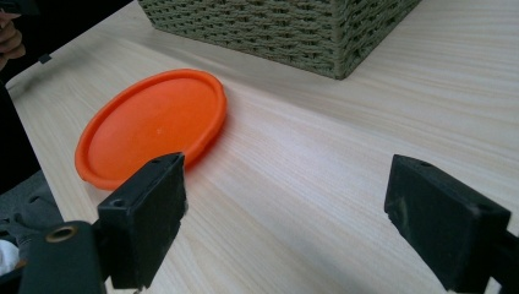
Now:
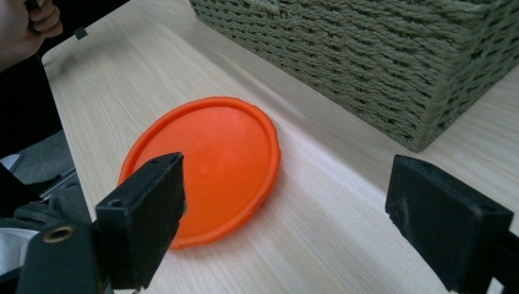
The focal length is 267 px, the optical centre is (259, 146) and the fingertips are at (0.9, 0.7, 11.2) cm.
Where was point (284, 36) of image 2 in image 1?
[221, 10]
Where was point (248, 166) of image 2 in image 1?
[199, 117]
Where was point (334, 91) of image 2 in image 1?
[269, 47]
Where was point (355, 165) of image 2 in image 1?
[292, 100]
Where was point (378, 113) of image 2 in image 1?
[304, 52]
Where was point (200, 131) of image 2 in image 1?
[153, 103]
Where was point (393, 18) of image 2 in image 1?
out of view
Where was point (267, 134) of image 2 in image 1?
[213, 88]
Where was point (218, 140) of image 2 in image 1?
[171, 106]
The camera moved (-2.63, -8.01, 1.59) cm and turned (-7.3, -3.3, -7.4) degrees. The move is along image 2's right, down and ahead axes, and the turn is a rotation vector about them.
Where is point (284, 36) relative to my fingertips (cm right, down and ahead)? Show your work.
Match in image 1: (221, 10)
Lens distortion: small
Corrected for the turn = (221, 10) rotated by (7.3, 3.3, 7.4) degrees = (256, -38)
Shift in y = -38 − 36 = -74 px
Pixels from centre = -38 − 146 = -184 px
Depth = (focal length × move down − pixels from centre × move ahead) ÷ shift = (267 × (-8.01) − (-184) × 1.59) ÷ (-74) = (-2138.67 − (-292.56)) ÷ (-74) = -1846.11 ÷ (-74) = 24.9 cm
Right of the camera = (x − centre x) × depth ÷ focal length = (284 − 259) × 24.9 ÷ 267 = 2.3 cm
Down from the camera = (y − centre y) × depth ÷ focal length = (36 − 146) × 24.9 ÷ 267 = -10.3 cm
From the fingertips = (right, down, depth) − fingertips = (2.3, -10.3, 24.9) − (0.9, 0.7, 11.2) = (1.4, -11.0, 13.7) cm
Between the fingers? no
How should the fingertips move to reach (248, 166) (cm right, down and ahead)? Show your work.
Match in image 1: (199, 117)
Lens distortion: small
Corrected for the turn = (199, 117) rotated by (7.3, 3.3, 7.4) degrees = (220, 76)
Shift in y = 76 − 166 = -90 px
Pixels from centre = 76 − 146 = -70 px
Depth = (focal length × move down − pixels from centre × move ahead) ÷ shift = (267 × (-8.01) − (-70) × 1.59) ÷ (-90) = (-2138.67 − (-111.3)) ÷ (-90) = -2027.37 ÷ (-90) = 22.5 cm
Right of the camera = (x − centre x) × depth ÷ focal length = (248 − 259) × 22.5 ÷ 267 = -0.9 cm
Down from the camera = (y − centre y) × depth ÷ focal length = (166 − 146) × 22.5 ÷ 267 = 1.7 cm
From the fingertips = (right, down, depth) − fingertips = (-0.9, 1.7, 22.5) − (0.9, 0.7, 11.2) = (-1.8, 1.0, 11.3) cm
Between the fingers? no
